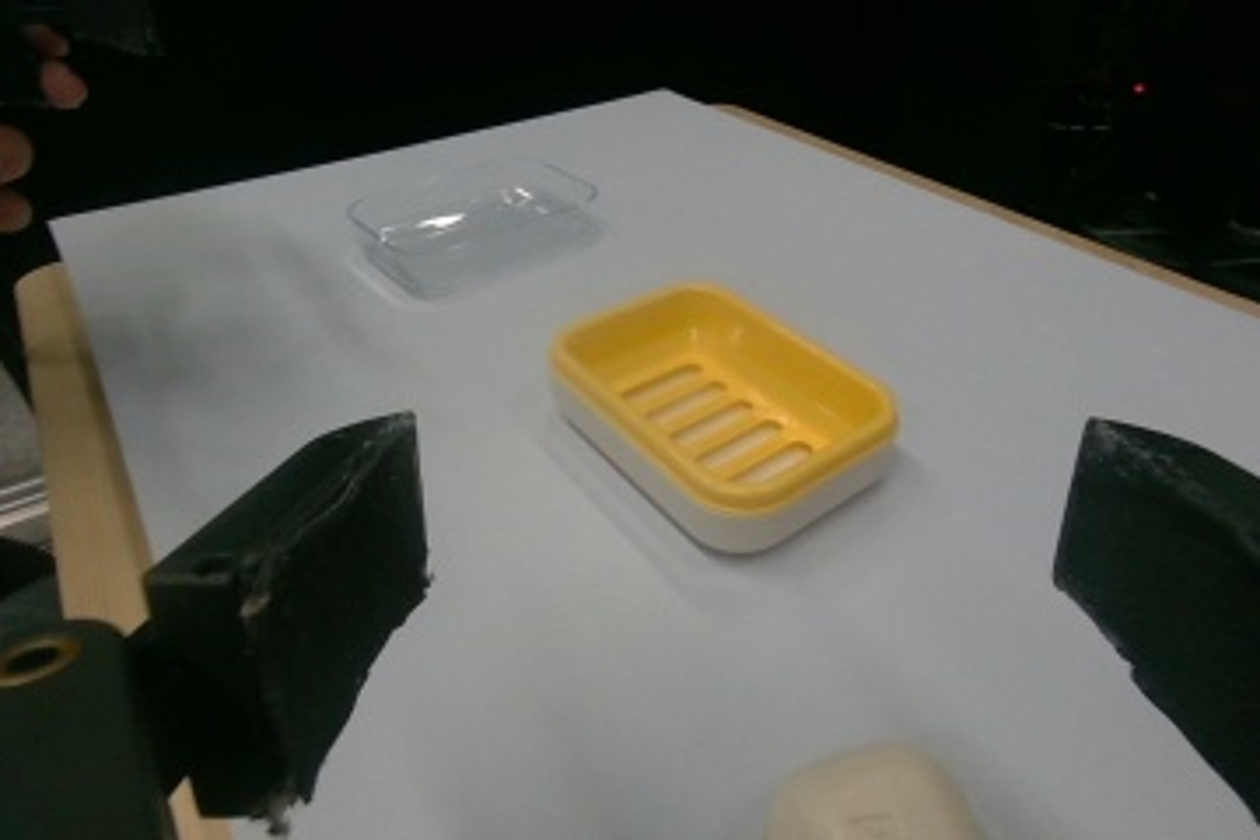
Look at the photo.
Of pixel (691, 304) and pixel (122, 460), pixel (122, 460) is lower.
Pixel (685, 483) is 3 cm above the work surface.
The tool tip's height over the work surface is 14 cm.
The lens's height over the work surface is 21 cm.
